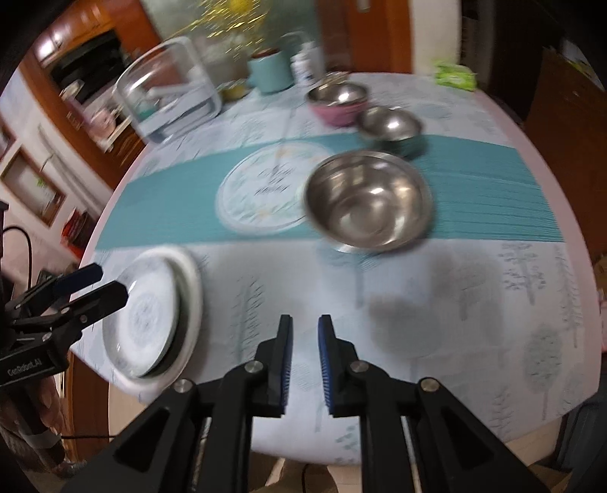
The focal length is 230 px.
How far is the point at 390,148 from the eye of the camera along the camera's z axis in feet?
0.93

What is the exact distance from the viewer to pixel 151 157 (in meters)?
0.54

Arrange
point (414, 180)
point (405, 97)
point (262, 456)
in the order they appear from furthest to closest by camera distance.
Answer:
1. point (405, 97)
2. point (414, 180)
3. point (262, 456)

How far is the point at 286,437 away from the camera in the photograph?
0.19m

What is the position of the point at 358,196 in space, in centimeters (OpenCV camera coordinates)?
(7.1, -8.6, 29.3)

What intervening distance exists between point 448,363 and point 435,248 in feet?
0.44

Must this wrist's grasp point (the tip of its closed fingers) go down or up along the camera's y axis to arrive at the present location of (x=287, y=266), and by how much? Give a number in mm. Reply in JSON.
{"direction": "up", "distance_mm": 31}

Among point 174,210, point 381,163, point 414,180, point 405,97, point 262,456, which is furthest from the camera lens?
point 405,97

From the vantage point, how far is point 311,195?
0.27 m

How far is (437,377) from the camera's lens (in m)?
0.18

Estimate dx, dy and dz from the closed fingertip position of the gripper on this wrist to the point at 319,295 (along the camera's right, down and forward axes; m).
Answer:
(0.015, 0.001, 0.123)

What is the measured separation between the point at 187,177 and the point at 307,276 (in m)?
0.35

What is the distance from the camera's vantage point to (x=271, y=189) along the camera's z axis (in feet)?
1.12

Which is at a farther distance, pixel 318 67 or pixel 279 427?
pixel 318 67

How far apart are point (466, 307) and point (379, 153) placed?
21.4cm

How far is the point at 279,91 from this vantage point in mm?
537

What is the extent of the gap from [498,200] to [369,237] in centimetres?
22.6

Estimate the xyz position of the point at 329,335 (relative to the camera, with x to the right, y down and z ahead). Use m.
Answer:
(0.011, 0.033, 0.099)

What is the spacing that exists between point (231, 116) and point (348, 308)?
574 mm

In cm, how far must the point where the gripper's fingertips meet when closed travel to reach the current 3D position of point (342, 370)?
5.3

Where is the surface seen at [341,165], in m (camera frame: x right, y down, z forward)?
(0.047, -0.123, 0.279)

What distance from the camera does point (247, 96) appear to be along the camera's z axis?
0.57 meters

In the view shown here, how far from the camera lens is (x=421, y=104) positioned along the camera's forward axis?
39.5 centimetres

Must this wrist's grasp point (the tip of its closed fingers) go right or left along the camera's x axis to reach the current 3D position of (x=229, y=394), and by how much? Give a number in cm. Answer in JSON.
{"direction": "left", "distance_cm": 2.5}

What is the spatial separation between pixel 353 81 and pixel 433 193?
0.47 m

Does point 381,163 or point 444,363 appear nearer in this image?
point 444,363

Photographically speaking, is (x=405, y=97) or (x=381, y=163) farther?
(x=405, y=97)
